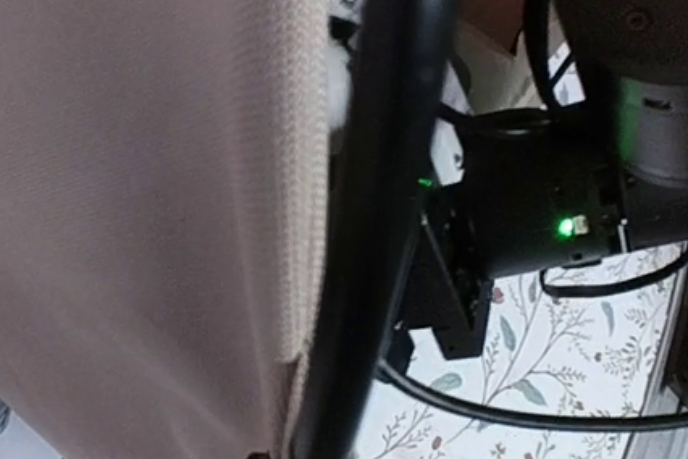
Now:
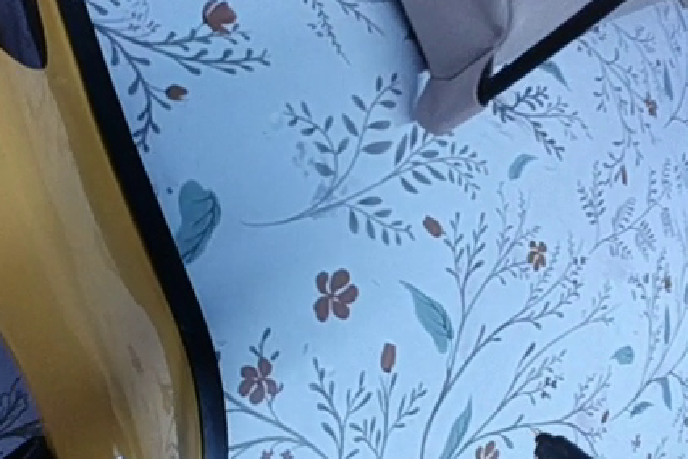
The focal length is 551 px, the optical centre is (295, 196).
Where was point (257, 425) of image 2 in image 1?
out of view
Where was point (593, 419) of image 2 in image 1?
[419, 449]
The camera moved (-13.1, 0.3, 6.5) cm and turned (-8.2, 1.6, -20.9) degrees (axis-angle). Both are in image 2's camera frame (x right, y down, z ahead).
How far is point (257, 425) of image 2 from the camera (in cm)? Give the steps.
Match in image 1: out of view, so can't triangulate
Depth ≈ 14.8 cm
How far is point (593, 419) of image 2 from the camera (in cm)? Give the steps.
Match in image 1: (419, 449)
Lens distortion: too large to triangulate
Depth ≈ 22.5 cm
